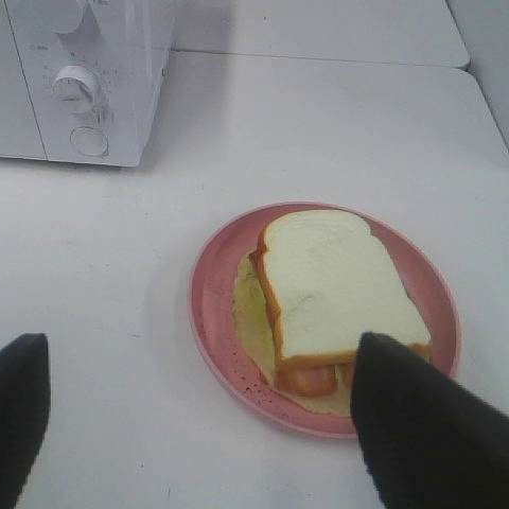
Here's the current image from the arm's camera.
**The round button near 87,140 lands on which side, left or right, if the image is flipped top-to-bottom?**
left

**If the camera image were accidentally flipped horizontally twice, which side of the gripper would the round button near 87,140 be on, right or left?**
left

